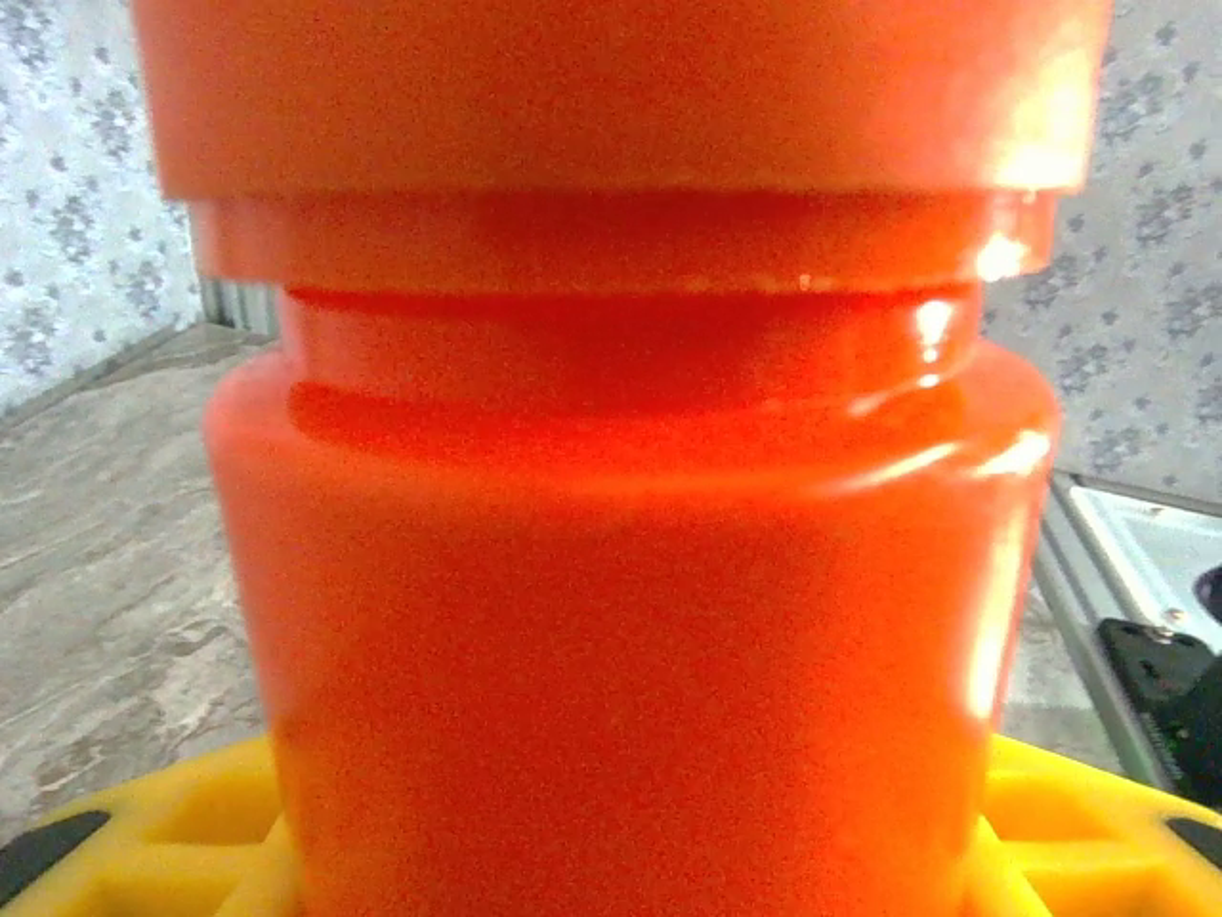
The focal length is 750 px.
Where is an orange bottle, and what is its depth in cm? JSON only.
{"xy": [634, 459], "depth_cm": 4.5}
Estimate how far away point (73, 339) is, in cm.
56.2
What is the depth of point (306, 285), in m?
0.047
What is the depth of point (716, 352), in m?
0.046
